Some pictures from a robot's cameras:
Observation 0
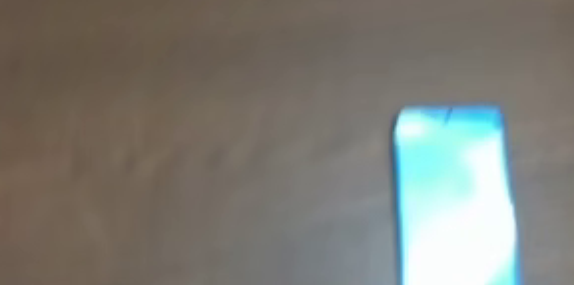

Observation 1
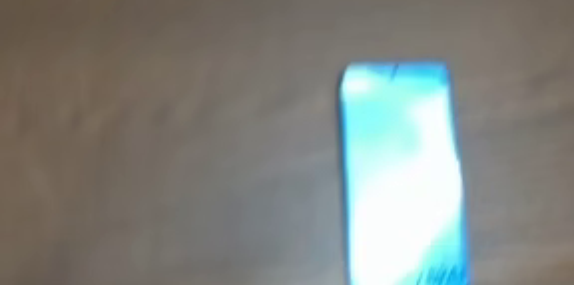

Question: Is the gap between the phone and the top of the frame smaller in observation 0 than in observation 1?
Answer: No

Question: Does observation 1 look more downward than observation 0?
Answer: Yes

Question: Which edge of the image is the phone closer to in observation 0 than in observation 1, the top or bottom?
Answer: Bottom

